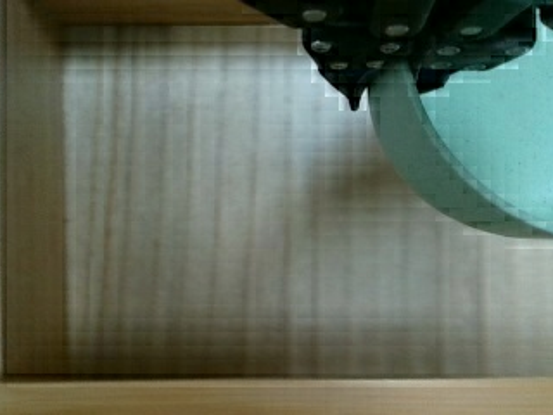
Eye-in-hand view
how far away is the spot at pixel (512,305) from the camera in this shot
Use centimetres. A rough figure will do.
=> 33 cm.
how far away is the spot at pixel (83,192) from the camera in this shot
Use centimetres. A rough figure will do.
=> 33 cm.
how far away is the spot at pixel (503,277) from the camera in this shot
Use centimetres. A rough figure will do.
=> 33 cm.
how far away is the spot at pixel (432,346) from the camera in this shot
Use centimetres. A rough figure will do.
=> 33 cm.
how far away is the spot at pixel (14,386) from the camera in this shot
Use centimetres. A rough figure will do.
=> 22 cm.
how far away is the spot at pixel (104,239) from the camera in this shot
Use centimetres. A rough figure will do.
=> 33 cm.
